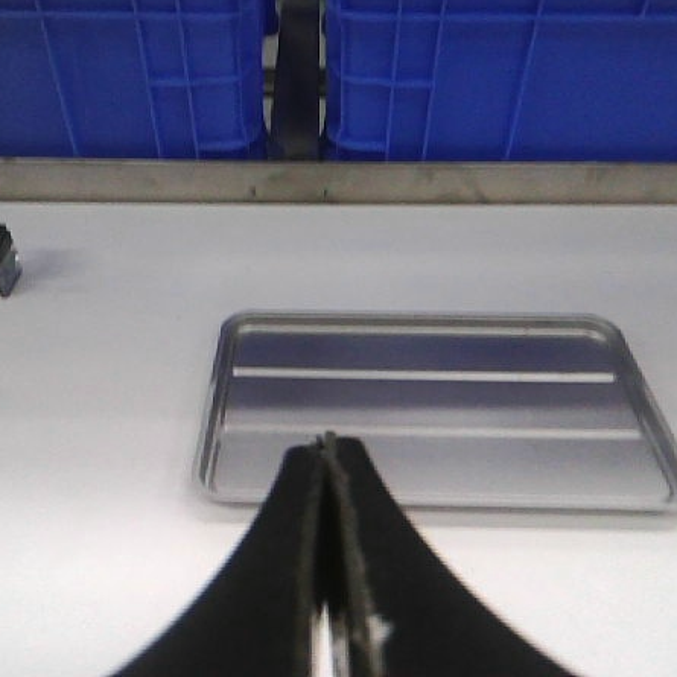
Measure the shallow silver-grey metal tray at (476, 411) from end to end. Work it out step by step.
Actual span ≈ 23.4 cm
Edge pixels: (210, 406), (660, 415)
Apparent span = √((660 − 210)² + (415 − 406)²) = 450 px
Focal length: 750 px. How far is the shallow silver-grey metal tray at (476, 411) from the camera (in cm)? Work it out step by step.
Distance from the camera = focal length × actual span / apparent span = 750 × 23.4 / 450 = 39.0 cm
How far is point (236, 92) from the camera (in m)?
0.546
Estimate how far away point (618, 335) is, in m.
0.439
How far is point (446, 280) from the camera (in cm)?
50.5
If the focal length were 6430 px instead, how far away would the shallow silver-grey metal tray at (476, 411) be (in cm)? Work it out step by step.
Distance from the camera = focal length × actual span / apparent span = 6430 × 23.4 / 450 = 334.4 cm
